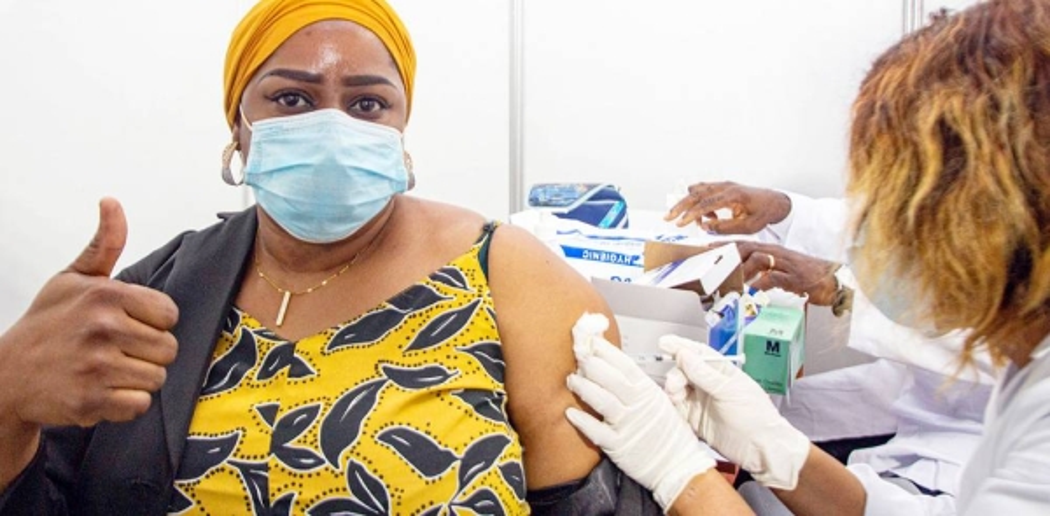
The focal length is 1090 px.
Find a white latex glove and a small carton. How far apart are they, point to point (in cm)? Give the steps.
White latex glove: at (734, 413), depth ~ 99.1 cm
Small carton: at (774, 347), depth ~ 121.2 cm
Difference in the image plane ~ 9.7 cm
Depth difference = 121.2 - 99.1 = 22.1 cm
Total distance = sqrt(difference in the image plane**2 + depth difference**2) = sqrt(9.7**2 + 22.1**2) = 24.1 cm
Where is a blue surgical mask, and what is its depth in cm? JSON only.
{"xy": [324, 172], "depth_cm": 90.8}
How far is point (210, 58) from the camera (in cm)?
160.9
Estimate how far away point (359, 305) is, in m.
0.926
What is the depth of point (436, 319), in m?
0.905
